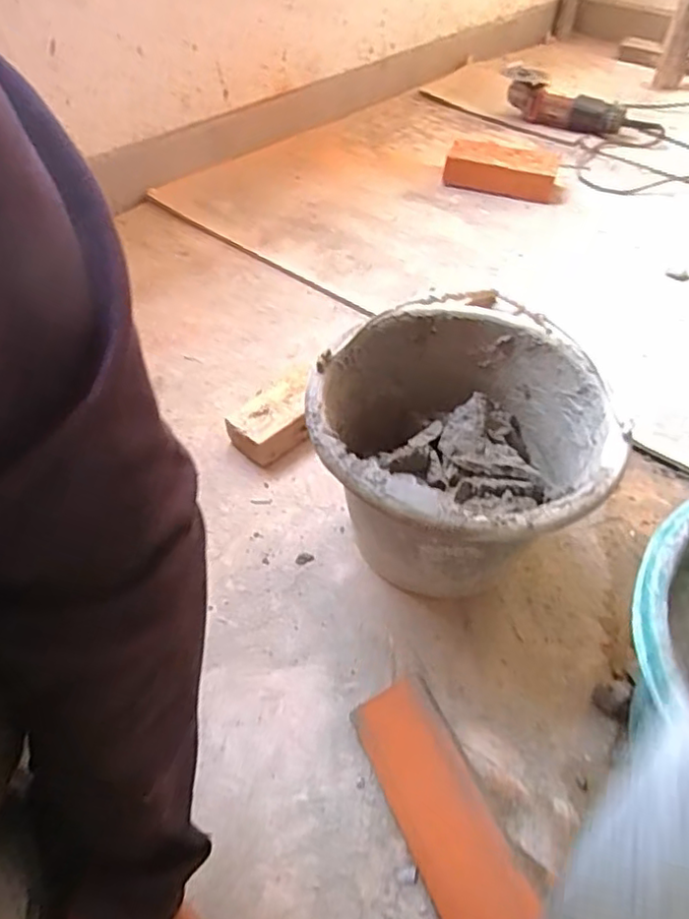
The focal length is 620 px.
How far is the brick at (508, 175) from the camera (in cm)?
110.6
